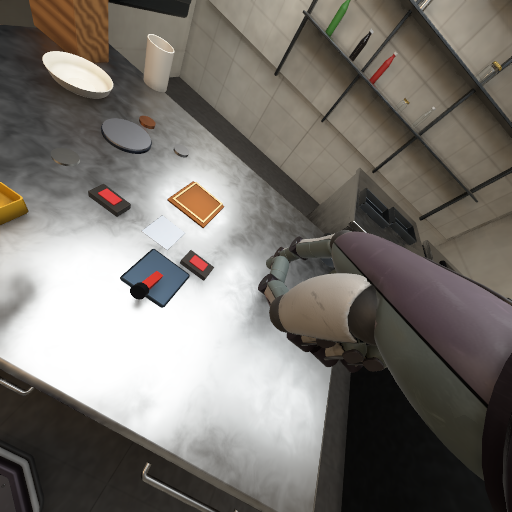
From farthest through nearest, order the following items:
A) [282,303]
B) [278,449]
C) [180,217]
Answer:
1. [180,217]
2. [278,449]
3. [282,303]

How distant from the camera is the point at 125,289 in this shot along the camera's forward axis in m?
0.51

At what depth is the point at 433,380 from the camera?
0.05 meters

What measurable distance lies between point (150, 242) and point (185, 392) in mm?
400

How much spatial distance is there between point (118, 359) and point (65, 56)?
0.99 metres

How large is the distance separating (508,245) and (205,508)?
11.057 ft

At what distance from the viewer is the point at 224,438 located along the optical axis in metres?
0.47

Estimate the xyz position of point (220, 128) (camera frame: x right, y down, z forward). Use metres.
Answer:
(-0.467, -1.676, 2.717)

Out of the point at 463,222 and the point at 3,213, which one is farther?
the point at 463,222

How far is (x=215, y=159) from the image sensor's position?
36.69 inches

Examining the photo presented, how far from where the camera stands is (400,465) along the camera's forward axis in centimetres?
123.9

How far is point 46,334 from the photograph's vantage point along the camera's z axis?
40.4 cm

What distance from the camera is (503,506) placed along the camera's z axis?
0.04 metres

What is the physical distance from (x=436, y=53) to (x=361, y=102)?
2.021 feet

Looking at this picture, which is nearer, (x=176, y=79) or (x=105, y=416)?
(x=105, y=416)

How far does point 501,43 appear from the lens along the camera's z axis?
1654 mm

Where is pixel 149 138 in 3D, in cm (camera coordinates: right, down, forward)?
(-39.2, -43.2, 76.0)

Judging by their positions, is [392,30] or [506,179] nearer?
[392,30]

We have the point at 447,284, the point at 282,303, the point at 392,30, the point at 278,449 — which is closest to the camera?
the point at 447,284

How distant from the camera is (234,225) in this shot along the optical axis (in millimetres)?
804

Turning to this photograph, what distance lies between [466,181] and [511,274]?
41.51 inches

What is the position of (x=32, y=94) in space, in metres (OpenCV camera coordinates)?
(-0.669, -0.483, 0.619)

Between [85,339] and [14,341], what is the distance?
0.338 feet
